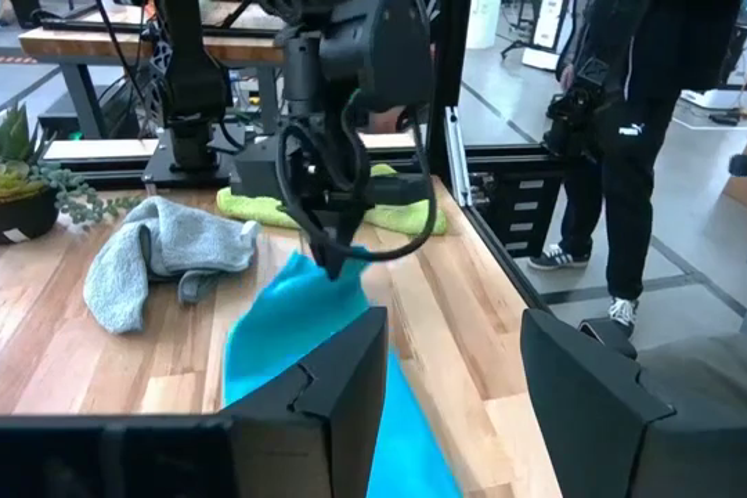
Along the tool's pointing axis, how far past the tip is the teal-blue towel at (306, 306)?
a: 571 millimetres
b: 268 millimetres

b

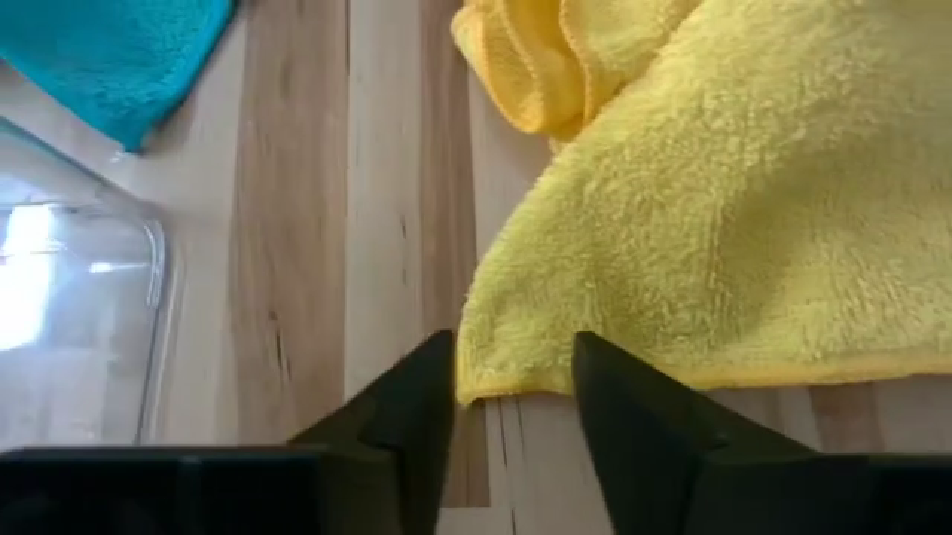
Along the tool's pointing axis, how far past the tip is the fuzzy yellow microfiber towel at (725, 235)?
a: 32 millimetres
b: 19 millimetres

b

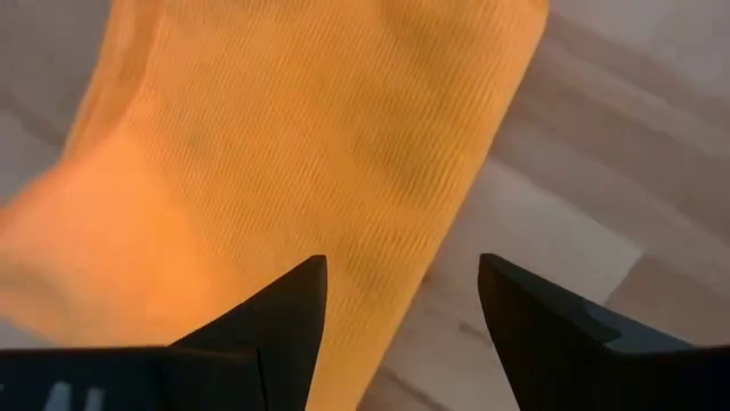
Along the tool's pointing axis, how far past the tip is the yellow towel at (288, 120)?
a: 26 millimetres
b: 13 millimetres
c: 49 millimetres
d: 94 millimetres

c

